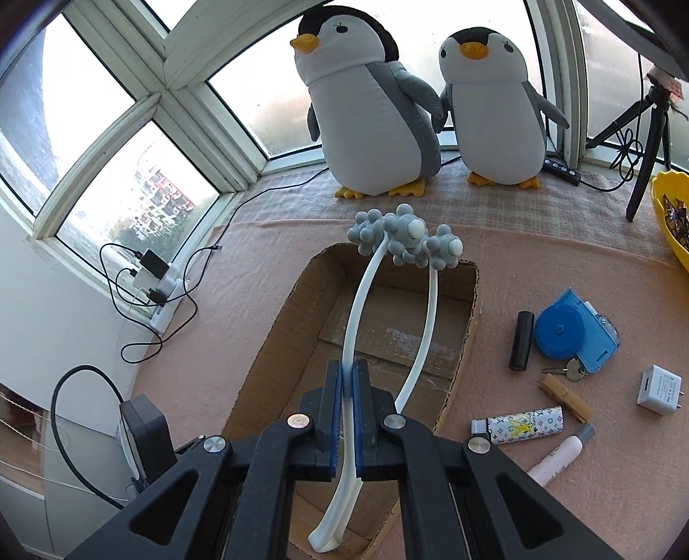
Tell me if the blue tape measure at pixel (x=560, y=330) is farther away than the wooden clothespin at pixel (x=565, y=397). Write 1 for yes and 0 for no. 1
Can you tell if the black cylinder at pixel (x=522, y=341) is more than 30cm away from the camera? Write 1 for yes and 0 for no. 0
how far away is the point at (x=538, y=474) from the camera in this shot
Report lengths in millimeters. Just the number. 123
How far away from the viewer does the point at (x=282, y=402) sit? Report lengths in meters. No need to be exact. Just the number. 0.26
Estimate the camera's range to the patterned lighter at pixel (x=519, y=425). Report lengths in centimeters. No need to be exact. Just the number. 16
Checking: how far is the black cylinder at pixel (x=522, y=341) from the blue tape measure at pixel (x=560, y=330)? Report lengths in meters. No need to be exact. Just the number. 0.04
